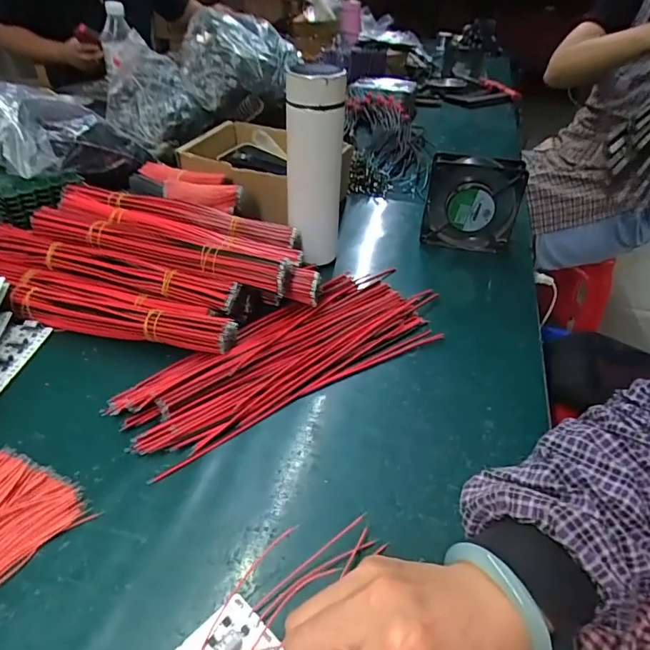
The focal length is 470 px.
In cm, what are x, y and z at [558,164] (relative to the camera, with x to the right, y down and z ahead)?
(59.8, -41.1, 121.0)

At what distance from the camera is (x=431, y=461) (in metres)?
0.381

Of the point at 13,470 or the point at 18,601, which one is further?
the point at 13,470

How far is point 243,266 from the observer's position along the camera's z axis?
486mm

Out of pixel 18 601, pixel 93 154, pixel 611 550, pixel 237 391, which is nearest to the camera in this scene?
pixel 611 550

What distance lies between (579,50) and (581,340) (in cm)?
62.9

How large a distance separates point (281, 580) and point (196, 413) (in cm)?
15.6

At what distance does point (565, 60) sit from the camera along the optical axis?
3.093 ft

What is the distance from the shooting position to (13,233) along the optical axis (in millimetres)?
544

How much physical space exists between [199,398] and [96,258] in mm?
226

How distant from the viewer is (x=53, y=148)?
0.591m

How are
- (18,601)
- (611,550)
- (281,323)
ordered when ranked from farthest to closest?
(281,323), (18,601), (611,550)

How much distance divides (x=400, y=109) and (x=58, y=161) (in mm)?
933

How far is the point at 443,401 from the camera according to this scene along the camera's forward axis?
1.433ft

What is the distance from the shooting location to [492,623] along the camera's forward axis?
22.7 centimetres

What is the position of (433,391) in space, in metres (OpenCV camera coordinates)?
(0.103, 0.063, 0.446)

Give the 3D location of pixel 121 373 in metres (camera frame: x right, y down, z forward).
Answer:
(-0.195, 0.047, 0.451)

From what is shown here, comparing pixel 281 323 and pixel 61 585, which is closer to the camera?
pixel 61 585

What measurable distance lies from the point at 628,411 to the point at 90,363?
463mm

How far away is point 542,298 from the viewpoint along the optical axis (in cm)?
73.6

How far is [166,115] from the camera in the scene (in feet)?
2.867

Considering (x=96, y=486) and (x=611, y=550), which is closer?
(x=611, y=550)

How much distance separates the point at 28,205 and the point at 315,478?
20.34 inches
